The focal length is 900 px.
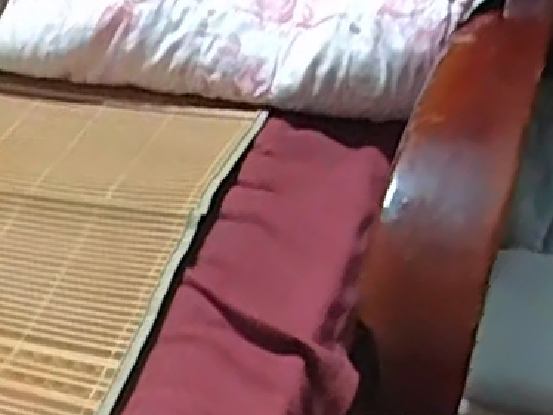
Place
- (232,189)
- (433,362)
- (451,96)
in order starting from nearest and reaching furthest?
1. (433,362)
2. (451,96)
3. (232,189)

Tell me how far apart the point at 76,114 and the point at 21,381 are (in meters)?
0.321

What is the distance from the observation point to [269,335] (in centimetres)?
61.6

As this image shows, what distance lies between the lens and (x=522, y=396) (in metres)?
0.680

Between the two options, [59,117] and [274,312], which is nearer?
[274,312]

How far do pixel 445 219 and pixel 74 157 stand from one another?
33.8cm

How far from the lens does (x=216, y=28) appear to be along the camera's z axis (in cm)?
81.0

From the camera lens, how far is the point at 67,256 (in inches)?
25.91

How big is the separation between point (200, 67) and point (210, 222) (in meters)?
0.189

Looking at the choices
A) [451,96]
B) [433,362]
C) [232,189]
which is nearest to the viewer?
[433,362]

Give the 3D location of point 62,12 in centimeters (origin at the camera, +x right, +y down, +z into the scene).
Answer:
(-20.1, -18.5, 83.9)

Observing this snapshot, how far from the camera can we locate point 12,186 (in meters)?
0.733

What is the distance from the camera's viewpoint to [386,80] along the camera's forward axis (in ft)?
2.558

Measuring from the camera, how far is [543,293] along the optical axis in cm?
73.9

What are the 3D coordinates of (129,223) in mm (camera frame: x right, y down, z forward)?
(-111, 12, 672)

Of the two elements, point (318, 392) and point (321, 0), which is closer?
point (318, 392)

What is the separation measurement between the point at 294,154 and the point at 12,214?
241 millimetres

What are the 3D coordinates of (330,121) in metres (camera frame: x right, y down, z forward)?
(0.045, -0.074, 0.802)

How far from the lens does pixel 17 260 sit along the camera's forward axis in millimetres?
663

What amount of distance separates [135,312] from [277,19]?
33.2 cm

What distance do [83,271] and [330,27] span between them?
1.037 feet

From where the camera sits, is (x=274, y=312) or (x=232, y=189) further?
(x=232, y=189)

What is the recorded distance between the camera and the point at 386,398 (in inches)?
22.97
